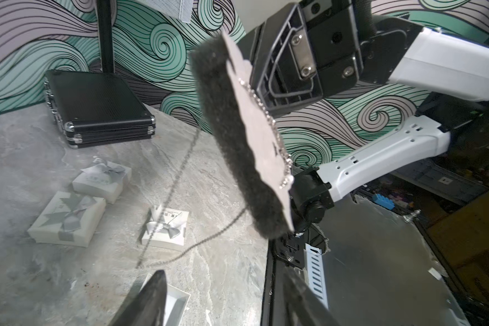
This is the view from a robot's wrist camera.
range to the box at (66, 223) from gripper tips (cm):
30.2
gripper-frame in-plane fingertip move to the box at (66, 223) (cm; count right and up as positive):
[-23.7, -10.7]
